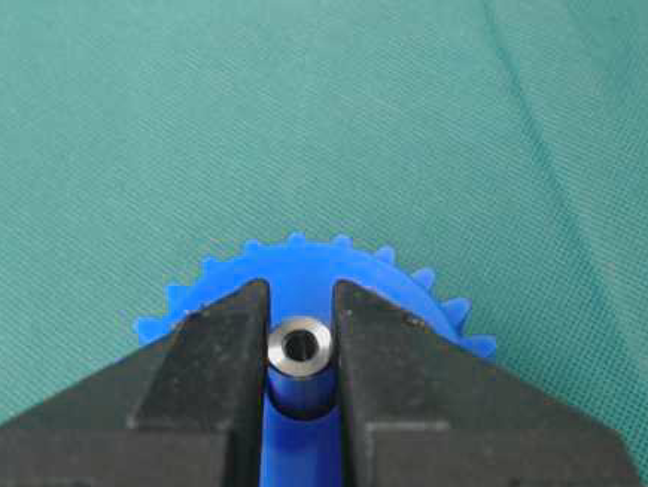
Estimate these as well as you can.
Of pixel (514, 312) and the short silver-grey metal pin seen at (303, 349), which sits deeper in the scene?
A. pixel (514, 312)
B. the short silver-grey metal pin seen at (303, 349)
A
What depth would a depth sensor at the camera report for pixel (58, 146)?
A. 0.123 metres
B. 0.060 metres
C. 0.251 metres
C
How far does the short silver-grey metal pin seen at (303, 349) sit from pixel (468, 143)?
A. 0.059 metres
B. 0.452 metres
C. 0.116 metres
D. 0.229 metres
C
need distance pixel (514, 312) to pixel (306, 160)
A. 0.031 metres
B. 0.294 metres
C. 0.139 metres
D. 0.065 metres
D
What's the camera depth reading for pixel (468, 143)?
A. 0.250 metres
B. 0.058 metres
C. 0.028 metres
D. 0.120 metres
A
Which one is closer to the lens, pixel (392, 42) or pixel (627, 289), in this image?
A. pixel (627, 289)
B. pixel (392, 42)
A
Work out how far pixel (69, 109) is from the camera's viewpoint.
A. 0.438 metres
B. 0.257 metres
B
